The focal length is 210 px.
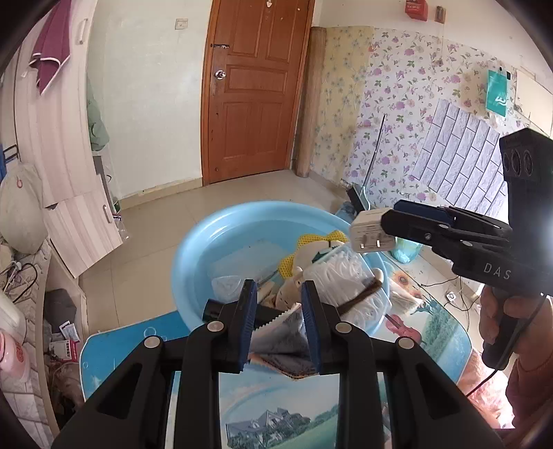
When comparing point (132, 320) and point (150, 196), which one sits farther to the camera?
point (150, 196)

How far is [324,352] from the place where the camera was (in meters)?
0.070

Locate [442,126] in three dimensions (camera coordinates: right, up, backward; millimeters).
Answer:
(997, 633, -876)

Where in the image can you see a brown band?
(362,295)

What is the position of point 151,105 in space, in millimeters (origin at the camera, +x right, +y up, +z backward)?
(-804, 801, -1003)

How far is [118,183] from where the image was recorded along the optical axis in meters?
1.152

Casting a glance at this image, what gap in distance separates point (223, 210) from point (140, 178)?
4.441 ft

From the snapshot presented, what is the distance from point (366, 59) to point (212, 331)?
1.754 meters

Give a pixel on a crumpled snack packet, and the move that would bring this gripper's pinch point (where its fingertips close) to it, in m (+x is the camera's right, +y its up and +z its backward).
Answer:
(280, 340), offset (0.002, -0.034, 0.008)

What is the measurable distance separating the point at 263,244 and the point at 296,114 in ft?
5.754

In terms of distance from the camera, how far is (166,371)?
0.201 ft

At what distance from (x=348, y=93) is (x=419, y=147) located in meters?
0.687

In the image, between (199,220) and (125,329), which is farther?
(199,220)

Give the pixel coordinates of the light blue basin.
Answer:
(207, 241)

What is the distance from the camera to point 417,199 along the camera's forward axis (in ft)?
3.926

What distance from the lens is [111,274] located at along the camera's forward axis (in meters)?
0.852

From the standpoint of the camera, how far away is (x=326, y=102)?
1.511 m

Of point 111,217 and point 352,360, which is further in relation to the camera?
point 111,217

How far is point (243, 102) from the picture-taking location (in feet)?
4.510

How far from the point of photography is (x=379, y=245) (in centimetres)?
15.7
